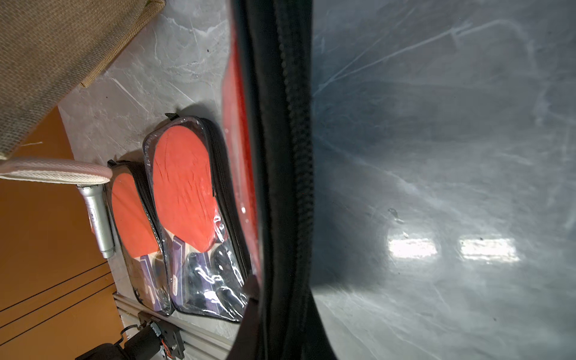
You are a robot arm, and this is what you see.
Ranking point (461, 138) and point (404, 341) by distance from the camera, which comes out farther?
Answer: Point (404, 341).
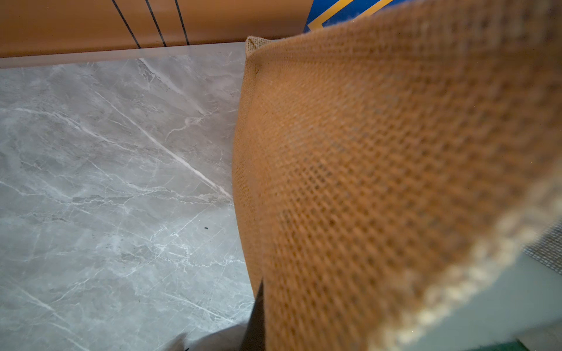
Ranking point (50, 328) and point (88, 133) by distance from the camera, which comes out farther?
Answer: Point (88, 133).
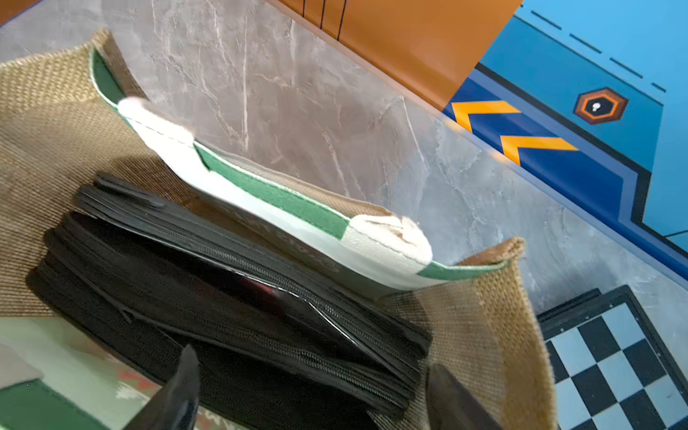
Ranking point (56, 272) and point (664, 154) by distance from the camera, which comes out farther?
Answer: Point (664, 154).
